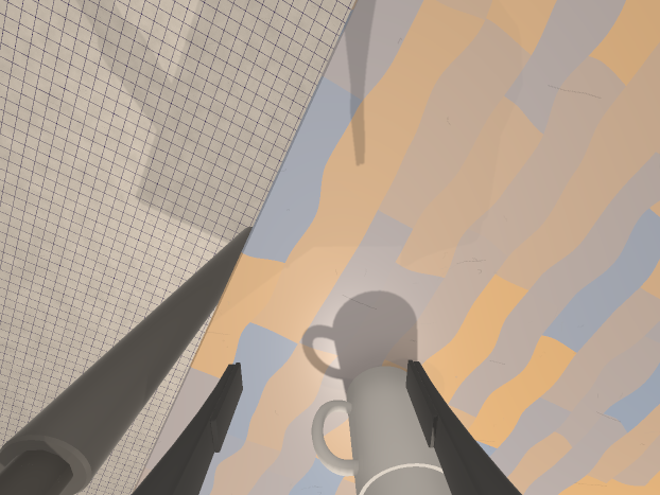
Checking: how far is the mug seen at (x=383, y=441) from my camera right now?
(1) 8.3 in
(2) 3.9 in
1
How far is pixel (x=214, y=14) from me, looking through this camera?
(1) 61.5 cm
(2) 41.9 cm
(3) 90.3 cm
3
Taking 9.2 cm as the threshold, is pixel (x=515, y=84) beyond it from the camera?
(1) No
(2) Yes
2
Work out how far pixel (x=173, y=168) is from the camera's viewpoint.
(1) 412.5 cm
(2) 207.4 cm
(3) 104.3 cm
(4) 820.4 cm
3
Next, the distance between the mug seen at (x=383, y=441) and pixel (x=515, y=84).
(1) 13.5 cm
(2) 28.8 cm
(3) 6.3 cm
2
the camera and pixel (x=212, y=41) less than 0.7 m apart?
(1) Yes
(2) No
2
